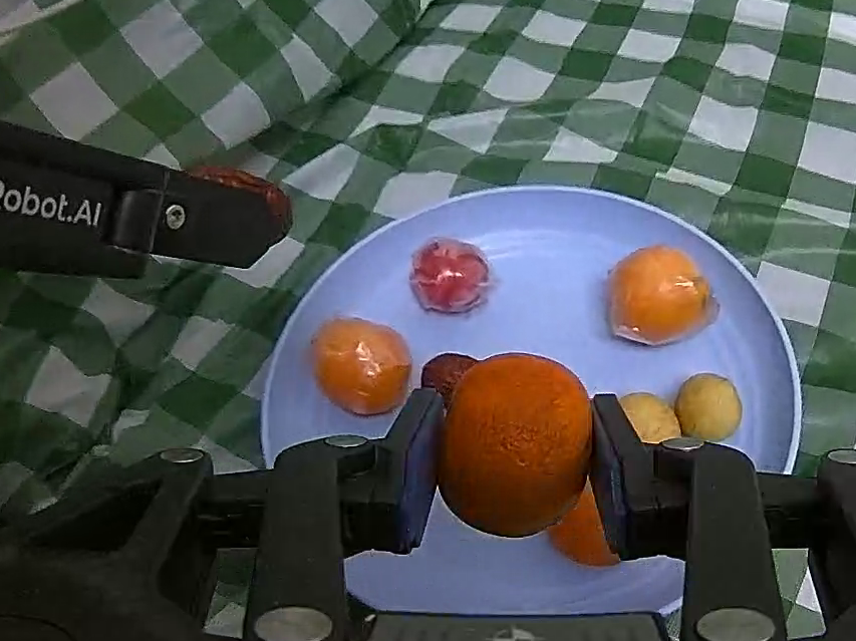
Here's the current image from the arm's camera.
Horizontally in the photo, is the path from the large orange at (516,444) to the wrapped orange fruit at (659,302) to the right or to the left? right
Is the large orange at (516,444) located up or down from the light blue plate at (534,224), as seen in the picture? down
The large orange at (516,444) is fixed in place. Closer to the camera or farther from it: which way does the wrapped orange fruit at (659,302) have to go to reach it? closer
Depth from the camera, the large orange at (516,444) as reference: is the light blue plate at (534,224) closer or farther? farther
